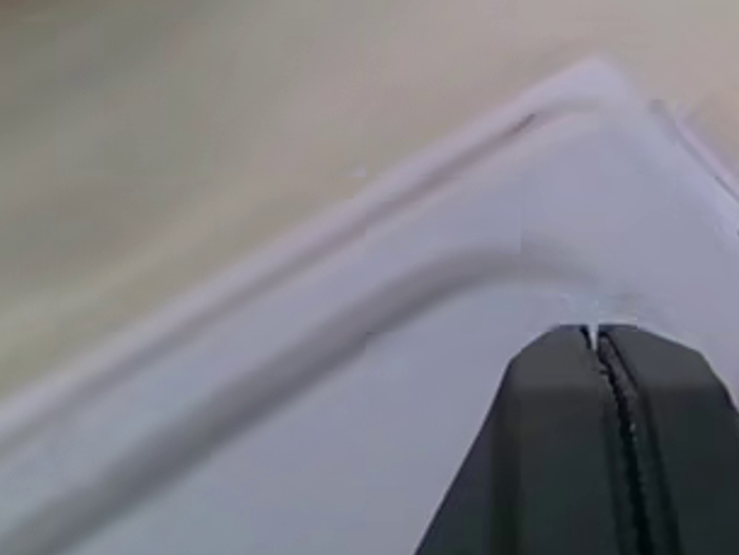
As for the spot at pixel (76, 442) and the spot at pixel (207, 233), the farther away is the spot at pixel (207, 233).
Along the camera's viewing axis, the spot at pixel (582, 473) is 67 mm out.
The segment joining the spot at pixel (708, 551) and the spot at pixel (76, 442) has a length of 93 mm.
